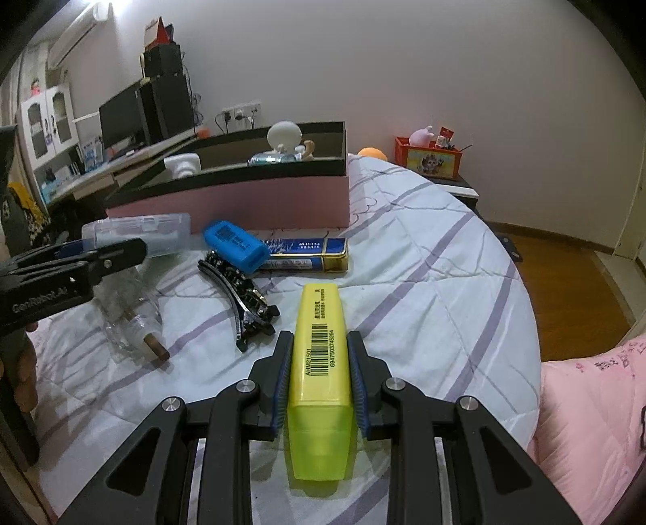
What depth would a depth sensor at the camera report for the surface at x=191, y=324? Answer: about 140 millimeters
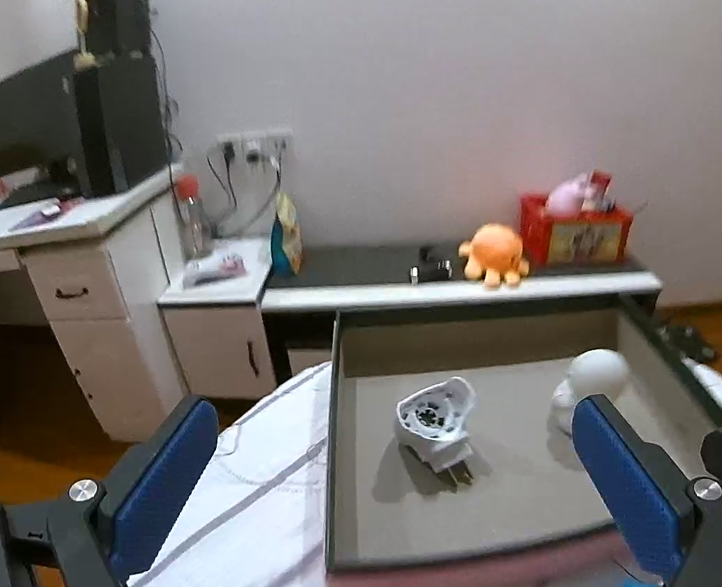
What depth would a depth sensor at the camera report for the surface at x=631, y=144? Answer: about 1231 millimeters
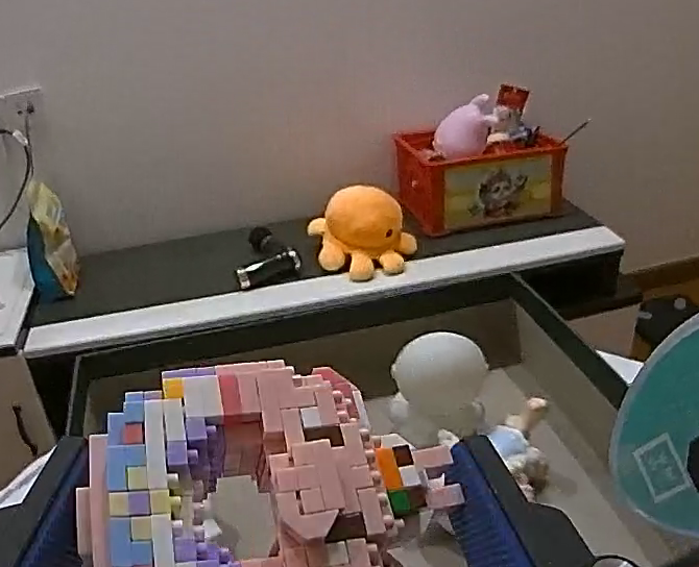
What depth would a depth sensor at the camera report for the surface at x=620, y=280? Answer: about 1335 millimeters
